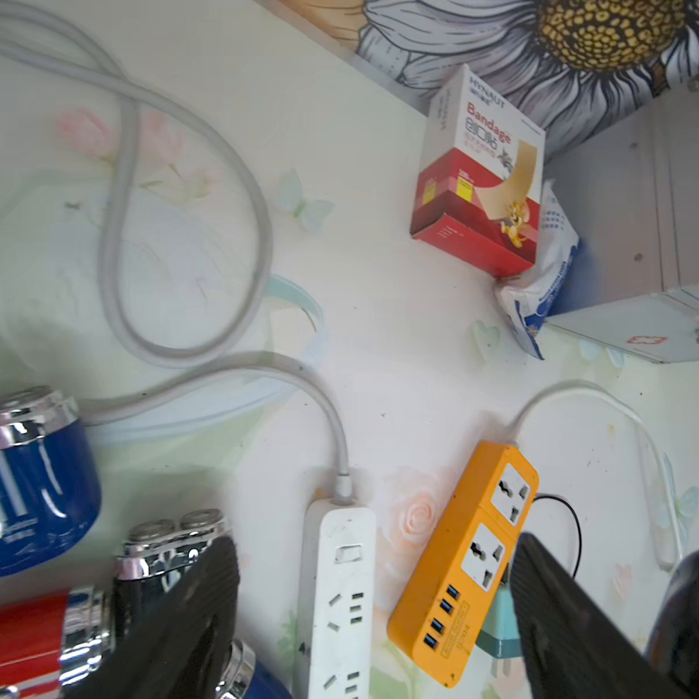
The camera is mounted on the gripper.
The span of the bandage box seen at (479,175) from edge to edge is 0.114 meters.
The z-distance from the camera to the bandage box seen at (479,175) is 0.319 meters.
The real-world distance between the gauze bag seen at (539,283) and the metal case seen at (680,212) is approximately 0.108 meters.
